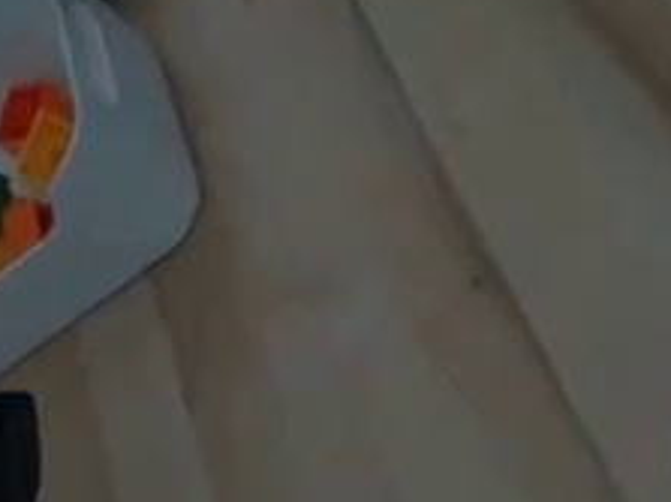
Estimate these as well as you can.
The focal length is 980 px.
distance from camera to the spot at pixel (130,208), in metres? 0.39 m
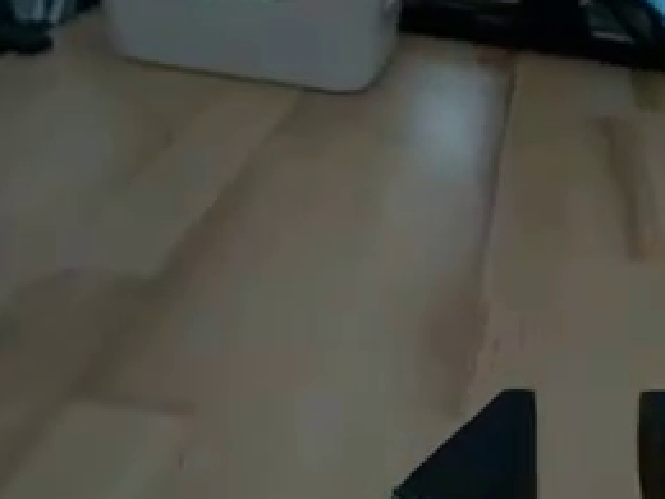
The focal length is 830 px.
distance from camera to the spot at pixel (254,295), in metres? 0.37 m
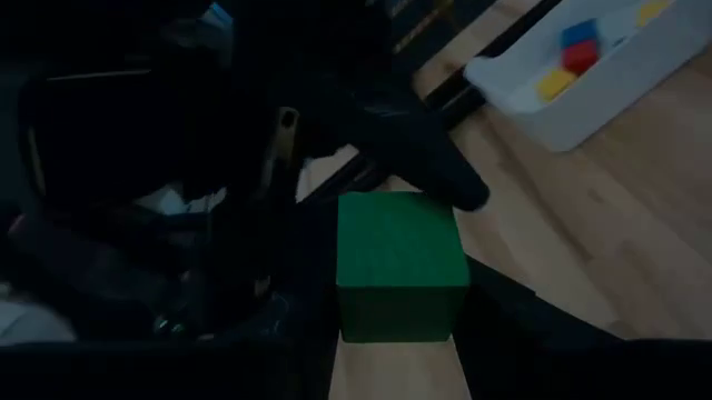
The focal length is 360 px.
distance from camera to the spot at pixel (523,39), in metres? 0.43 m
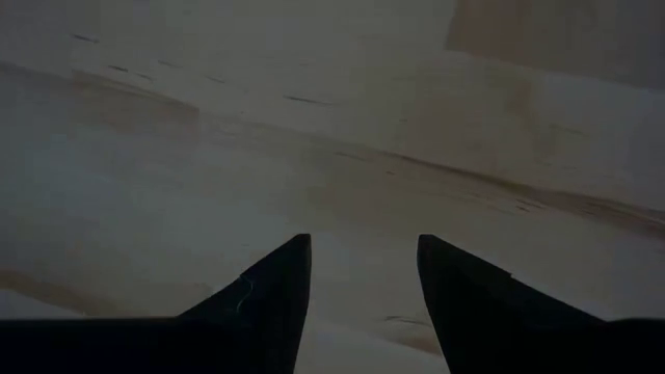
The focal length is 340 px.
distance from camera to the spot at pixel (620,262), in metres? 0.14 m
